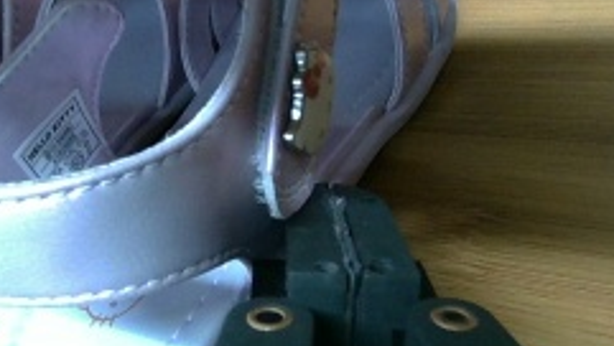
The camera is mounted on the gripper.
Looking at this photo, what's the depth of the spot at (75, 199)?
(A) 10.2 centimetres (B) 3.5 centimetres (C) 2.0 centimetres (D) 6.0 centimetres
D
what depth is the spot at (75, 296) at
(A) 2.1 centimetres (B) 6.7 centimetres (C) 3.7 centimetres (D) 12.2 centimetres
B
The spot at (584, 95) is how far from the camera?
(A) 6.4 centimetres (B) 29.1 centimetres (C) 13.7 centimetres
C
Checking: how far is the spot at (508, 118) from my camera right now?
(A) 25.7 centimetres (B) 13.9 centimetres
B
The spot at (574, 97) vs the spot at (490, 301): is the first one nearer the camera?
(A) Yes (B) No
B
